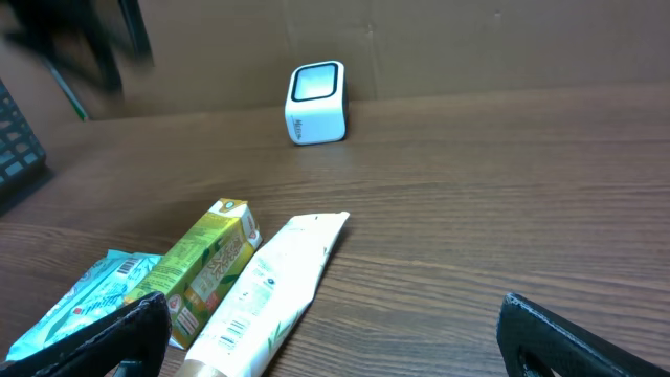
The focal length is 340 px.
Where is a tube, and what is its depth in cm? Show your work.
Pixel: (268, 298)
Opposite edges: (239, 278), (297, 318)
Size in the image = √((297 − 239)² + (318 − 278)²) = 70 px
True size ≈ 5.8 cm
Depth = focal length × true size ÷ size in the image = 340 × 5.8 ÷ 70 = 28.2 cm
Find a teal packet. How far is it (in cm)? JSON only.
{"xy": [91, 300], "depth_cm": 31.8}
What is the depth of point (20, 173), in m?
0.577
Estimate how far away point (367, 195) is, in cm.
40.5
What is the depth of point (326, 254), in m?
0.317
